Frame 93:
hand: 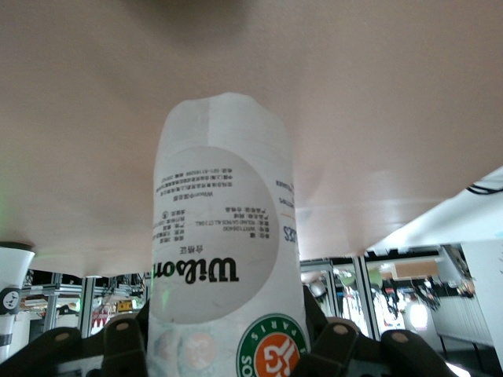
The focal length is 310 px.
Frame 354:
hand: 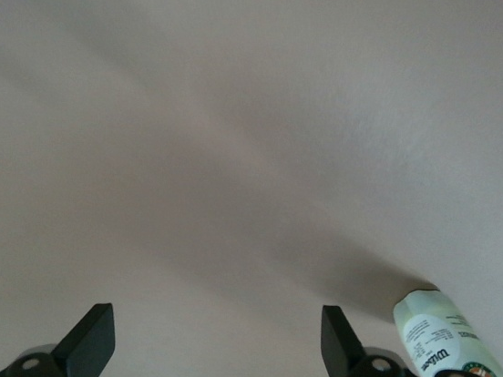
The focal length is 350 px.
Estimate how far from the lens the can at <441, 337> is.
373 mm
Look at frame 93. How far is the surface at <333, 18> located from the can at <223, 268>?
171 mm
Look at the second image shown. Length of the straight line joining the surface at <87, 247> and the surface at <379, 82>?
336 mm
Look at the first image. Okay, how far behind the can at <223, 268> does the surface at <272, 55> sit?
106 mm
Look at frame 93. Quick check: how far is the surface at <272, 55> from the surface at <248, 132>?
109 mm
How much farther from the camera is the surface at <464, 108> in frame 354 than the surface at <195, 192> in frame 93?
214 mm
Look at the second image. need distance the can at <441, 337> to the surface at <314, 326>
147 mm
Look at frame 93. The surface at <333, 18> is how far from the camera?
191 mm
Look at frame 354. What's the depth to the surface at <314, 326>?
457 mm
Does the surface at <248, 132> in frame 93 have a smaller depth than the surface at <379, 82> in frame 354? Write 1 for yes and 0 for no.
1
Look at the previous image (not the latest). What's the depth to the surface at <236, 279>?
109 mm
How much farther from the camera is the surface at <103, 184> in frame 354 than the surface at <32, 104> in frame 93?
96 mm
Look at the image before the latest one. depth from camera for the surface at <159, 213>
127 mm
